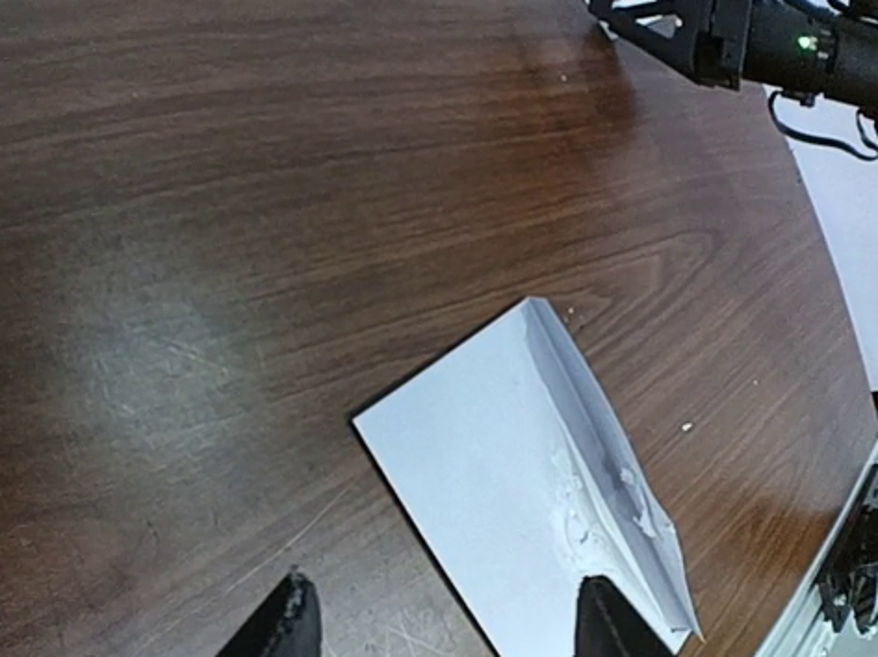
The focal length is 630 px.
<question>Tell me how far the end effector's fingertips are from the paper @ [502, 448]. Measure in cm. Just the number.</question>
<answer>16.9</answer>
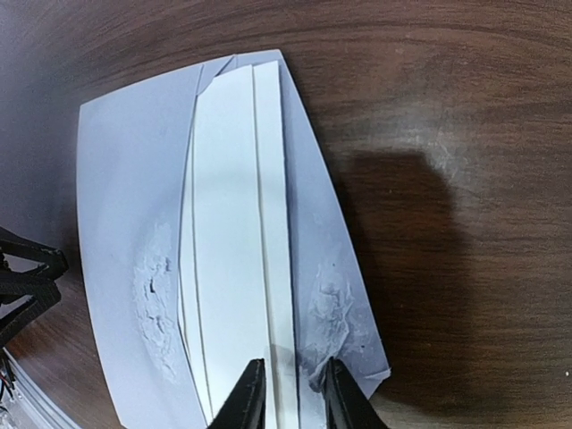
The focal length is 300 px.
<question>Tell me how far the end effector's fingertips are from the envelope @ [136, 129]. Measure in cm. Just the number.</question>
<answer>12.5</answer>
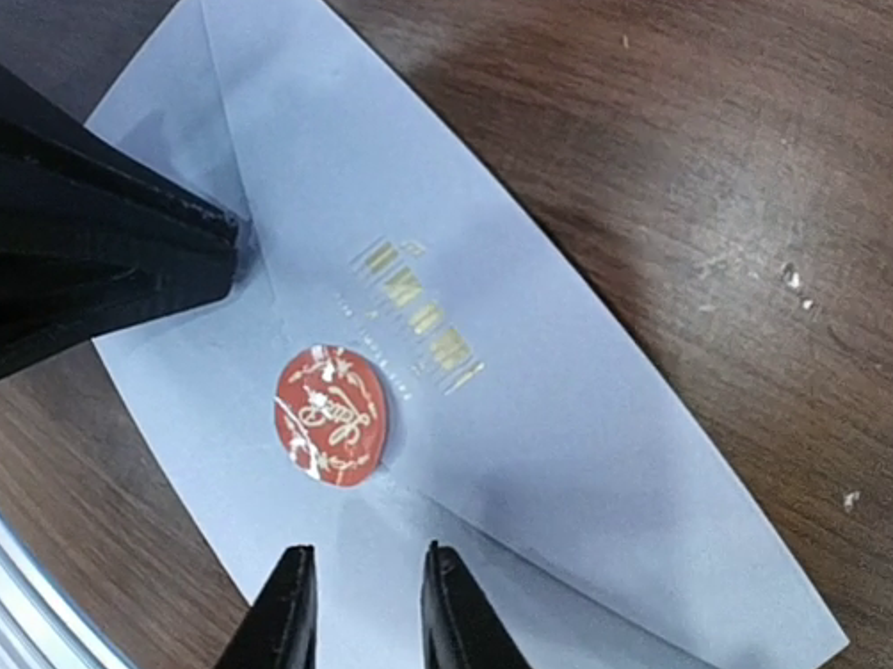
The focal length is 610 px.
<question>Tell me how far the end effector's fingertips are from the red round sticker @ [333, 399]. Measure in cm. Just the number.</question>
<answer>4.2</answer>
